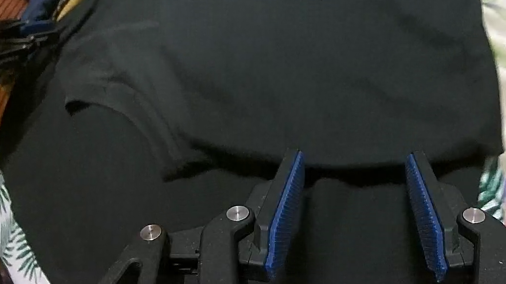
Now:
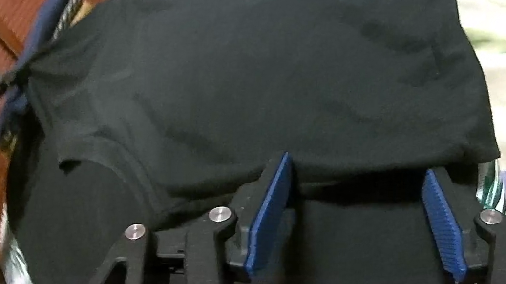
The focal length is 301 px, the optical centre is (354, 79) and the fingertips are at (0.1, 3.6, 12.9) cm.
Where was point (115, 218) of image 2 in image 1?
[123, 163]
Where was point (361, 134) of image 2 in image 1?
[386, 115]
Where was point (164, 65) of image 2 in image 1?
[191, 21]
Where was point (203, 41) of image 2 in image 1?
[236, 4]
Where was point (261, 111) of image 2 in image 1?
[289, 75]
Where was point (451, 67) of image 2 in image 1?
[475, 66]
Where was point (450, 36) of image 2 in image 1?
[476, 39]
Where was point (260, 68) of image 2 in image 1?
[291, 37]
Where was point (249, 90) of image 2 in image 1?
[279, 54]
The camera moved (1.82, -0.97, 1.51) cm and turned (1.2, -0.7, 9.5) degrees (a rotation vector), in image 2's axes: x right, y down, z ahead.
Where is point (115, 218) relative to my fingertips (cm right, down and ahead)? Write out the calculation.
In image 1: (123, 163)
Lens distortion: too large to triangulate
Depth ≈ 14.2 cm
Right of the camera ≈ -16.7 cm
Down from the camera ≈ 9.7 cm
From the fingertips = (right, down, depth) - fingertips = (-16.7, 9.7, 14.2) - (0.1, 3.6, 12.9) = (-16.8, 6.1, 1.3) cm
If I closed now, would that point be between the fingertips? no
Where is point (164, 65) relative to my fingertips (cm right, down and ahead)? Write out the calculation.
In image 1: (191, 21)
Lens distortion: too large to triangulate
Depth ≈ 20.8 cm
Right of the camera ≈ -15.4 cm
Down from the camera ≈ -1.1 cm
From the fingertips = (right, down, depth) - fingertips = (-15.4, -1.1, 20.8) - (0.1, 3.6, 12.9) = (-15.5, -4.7, 7.9) cm
If I closed now, would that point be between the fingertips? no
